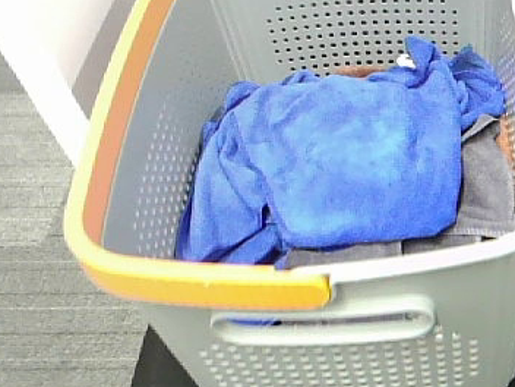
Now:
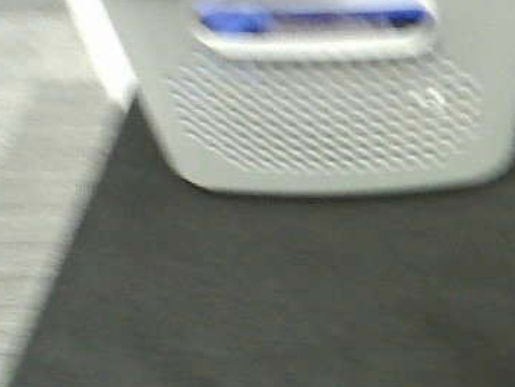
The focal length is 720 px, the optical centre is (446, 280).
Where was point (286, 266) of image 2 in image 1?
out of view
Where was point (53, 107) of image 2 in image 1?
hidden
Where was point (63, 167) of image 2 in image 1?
hidden
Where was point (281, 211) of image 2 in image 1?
out of view
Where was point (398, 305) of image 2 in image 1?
out of view
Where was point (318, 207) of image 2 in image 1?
out of view
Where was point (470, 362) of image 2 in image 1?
out of view
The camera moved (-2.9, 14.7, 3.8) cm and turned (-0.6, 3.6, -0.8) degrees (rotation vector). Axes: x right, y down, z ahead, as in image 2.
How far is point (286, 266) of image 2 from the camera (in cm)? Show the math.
Same point in image 1: out of view, so can't triangulate
Estimated depth ≈ 44.8 cm
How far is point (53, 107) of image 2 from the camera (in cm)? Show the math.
Same point in image 1: hidden, so can't triangulate
Estimated depth ≈ 164.1 cm
